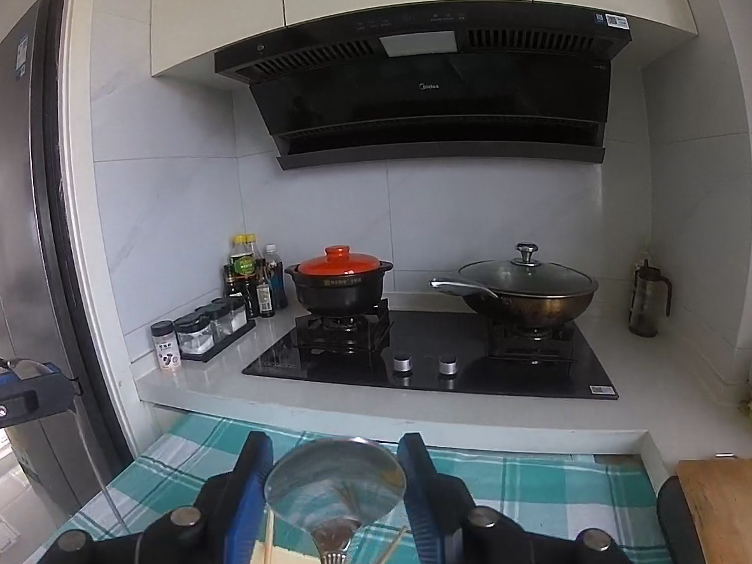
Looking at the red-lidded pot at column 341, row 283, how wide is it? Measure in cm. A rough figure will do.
21
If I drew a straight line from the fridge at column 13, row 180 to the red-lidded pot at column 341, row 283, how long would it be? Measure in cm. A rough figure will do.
91
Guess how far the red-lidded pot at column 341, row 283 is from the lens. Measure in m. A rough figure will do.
0.83
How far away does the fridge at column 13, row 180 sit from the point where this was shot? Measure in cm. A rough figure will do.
70
